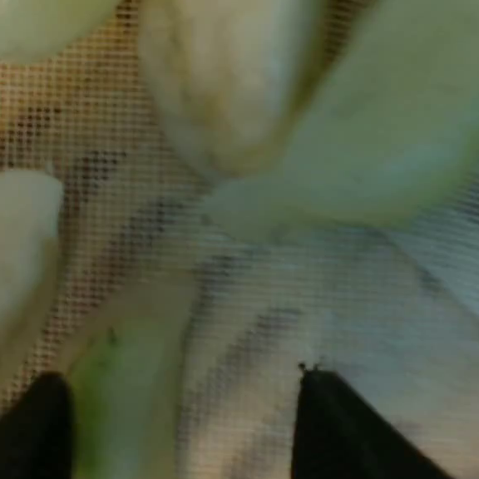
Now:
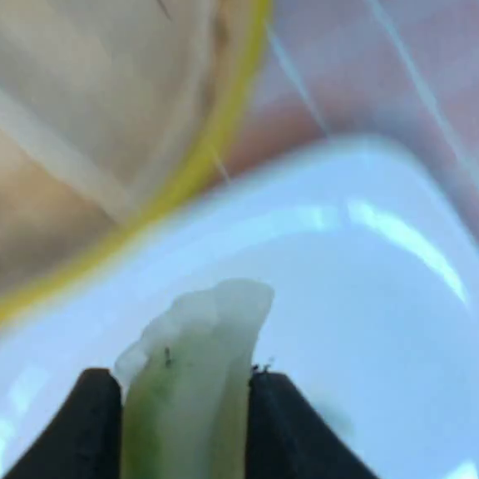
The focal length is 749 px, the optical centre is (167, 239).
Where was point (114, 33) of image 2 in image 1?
out of view
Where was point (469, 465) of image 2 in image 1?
out of view
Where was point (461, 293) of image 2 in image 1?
out of view
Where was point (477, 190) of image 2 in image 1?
out of view
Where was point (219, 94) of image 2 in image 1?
out of view
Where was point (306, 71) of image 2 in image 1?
out of view
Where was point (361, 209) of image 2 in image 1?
out of view
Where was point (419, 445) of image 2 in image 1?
out of view
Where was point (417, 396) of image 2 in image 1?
out of view
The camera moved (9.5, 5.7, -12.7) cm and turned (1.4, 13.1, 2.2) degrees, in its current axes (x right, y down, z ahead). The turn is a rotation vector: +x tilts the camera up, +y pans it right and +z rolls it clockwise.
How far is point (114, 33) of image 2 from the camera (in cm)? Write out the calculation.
Same point in image 1: out of view, so can't triangulate
Depth ≈ 28.0 cm
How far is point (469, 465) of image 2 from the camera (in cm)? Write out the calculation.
Same point in image 1: out of view, so can't triangulate
Depth ≈ 32.4 cm
